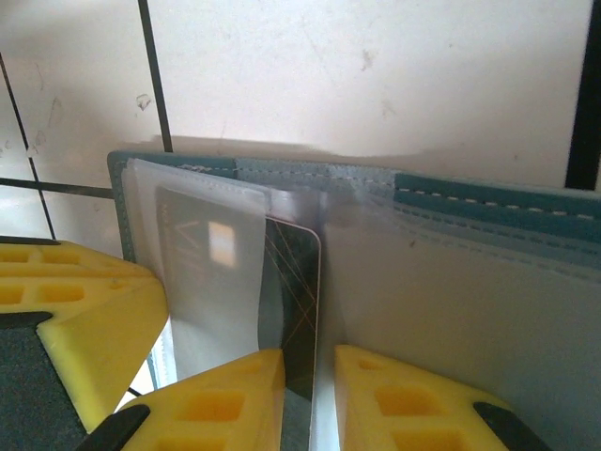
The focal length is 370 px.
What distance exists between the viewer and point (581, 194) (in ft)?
0.185

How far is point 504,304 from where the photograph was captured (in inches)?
2.60

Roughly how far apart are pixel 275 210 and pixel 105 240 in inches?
3.85

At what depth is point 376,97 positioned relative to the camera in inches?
2.79

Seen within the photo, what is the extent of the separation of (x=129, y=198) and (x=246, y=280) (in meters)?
0.056

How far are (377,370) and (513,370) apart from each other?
25 mm

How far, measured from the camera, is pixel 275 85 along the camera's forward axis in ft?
0.271

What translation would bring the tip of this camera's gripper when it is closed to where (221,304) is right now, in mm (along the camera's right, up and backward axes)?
(-25, 13, -13)

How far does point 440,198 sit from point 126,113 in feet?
0.325

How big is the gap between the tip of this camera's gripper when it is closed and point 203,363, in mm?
44

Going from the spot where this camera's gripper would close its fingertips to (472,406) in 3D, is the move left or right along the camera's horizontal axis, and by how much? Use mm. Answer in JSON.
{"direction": "right", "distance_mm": 27}

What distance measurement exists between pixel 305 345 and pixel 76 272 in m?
0.071

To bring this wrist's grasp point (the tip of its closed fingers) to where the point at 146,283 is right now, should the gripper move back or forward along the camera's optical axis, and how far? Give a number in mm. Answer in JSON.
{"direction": "forward", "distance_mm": 19}

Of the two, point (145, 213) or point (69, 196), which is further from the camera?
point (69, 196)

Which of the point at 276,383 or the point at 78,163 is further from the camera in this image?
the point at 78,163

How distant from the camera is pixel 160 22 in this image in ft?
0.316

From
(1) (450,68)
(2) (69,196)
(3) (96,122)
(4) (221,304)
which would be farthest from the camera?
(2) (69,196)

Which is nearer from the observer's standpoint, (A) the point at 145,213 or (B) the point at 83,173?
(A) the point at 145,213

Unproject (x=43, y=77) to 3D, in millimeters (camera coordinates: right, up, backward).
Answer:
(-97, 57, -138)

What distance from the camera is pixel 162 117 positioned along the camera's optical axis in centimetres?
10.7

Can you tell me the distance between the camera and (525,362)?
0.218 ft

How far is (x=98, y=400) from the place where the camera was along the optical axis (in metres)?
0.091

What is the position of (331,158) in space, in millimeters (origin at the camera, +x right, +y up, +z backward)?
(7, 15, -80)

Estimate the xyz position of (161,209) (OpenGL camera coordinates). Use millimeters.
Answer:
(-42, 6, -112)

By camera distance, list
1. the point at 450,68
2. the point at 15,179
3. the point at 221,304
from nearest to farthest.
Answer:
the point at 450,68 → the point at 221,304 → the point at 15,179

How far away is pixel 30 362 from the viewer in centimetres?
8.0
